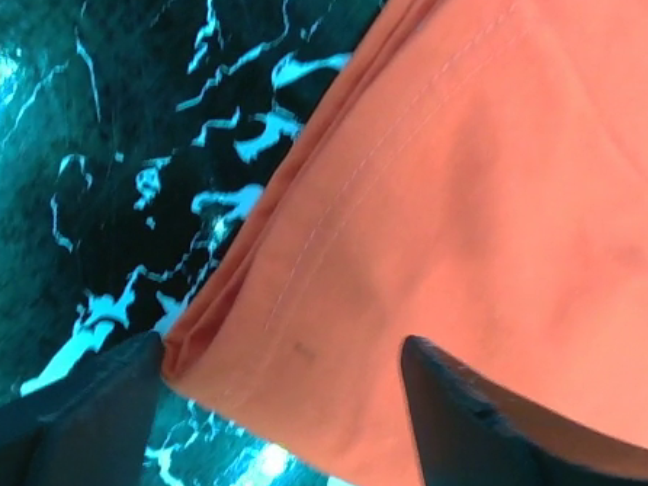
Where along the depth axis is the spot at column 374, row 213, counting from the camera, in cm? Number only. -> 16.1
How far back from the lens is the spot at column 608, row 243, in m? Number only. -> 0.195
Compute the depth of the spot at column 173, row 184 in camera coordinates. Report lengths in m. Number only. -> 0.140
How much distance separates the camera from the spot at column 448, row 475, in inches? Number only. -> 4.2
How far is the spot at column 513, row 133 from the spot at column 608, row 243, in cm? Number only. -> 5.6
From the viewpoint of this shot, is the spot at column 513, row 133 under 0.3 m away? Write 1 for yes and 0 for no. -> 1
